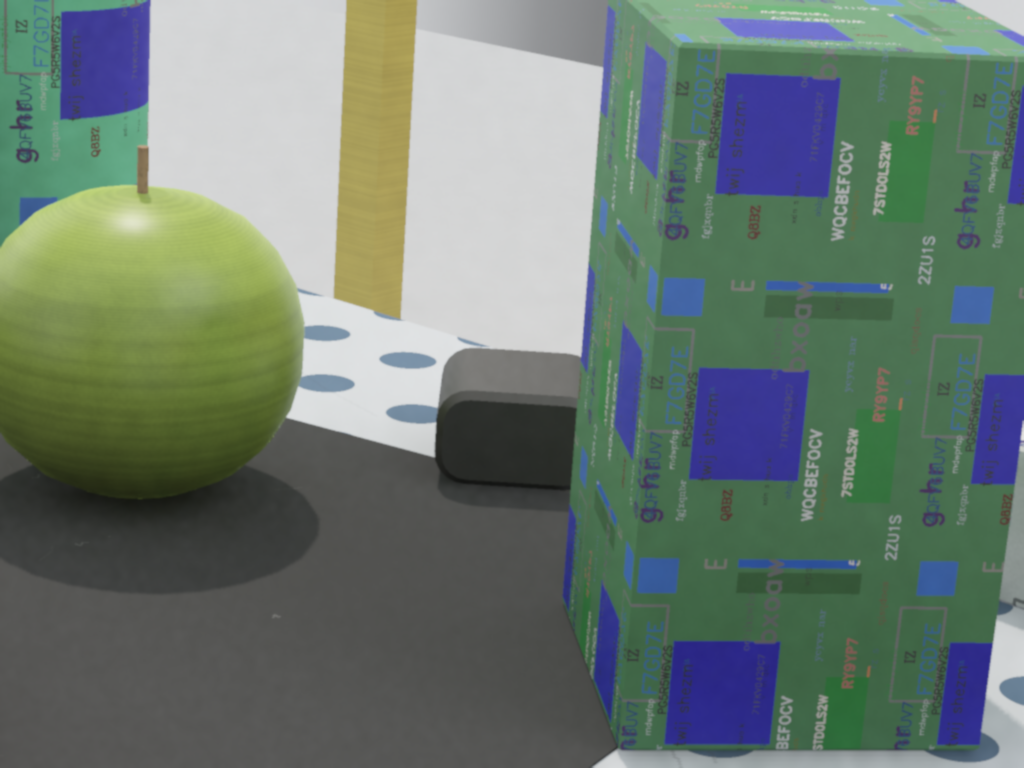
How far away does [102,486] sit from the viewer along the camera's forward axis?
0.517m

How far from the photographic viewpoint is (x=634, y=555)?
418mm

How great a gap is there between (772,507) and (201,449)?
14.5 centimetres

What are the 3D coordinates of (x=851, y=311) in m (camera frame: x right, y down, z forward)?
(0.058, -0.012, 0.408)

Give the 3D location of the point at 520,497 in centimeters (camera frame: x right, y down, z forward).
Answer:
(0.2, 2.6, 55.0)

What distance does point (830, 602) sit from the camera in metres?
0.425

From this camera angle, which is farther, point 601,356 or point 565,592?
point 565,592

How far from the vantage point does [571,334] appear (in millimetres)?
3690

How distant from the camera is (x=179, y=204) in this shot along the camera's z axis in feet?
1.701

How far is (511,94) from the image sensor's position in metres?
5.525

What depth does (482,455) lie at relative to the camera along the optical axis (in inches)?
21.74

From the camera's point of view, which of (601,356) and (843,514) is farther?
(601,356)

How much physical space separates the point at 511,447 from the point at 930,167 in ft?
0.566

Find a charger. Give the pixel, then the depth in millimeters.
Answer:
[508,418], 549 millimeters

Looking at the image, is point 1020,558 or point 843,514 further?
point 1020,558

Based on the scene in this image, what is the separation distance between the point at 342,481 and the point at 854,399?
0.171 metres

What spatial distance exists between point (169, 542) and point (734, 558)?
0.144m

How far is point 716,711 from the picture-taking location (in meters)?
0.429
